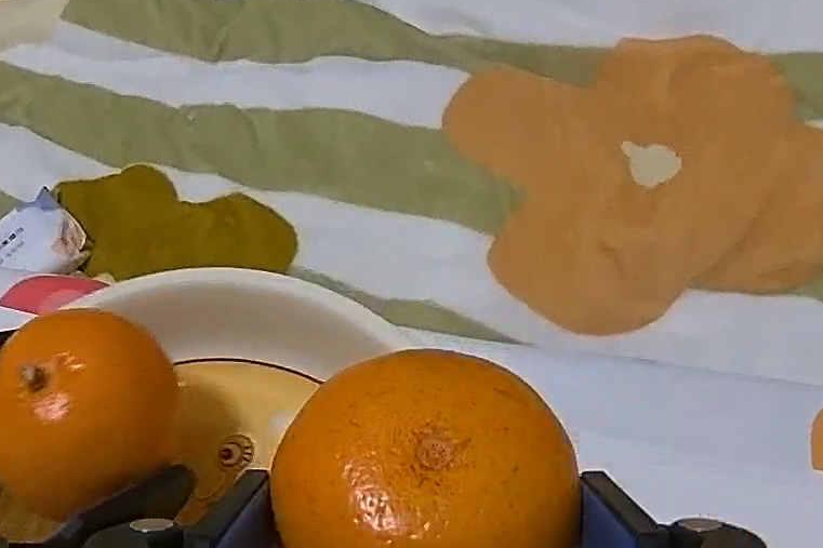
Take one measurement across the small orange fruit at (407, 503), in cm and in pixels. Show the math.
Physical span ≈ 4.9 cm
Edge pixels: (277, 526), (576, 475)
Apparent span = √((576 - 277)² + (526 - 475)²) = 303 px
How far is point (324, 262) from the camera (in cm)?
51.2
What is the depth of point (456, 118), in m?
0.549
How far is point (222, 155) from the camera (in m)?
0.594
